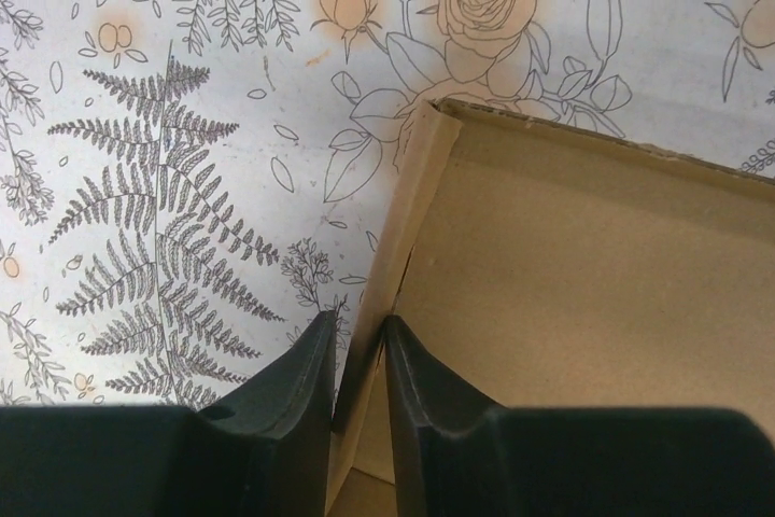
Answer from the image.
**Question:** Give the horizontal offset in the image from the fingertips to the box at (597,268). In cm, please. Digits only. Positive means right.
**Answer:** 6.8

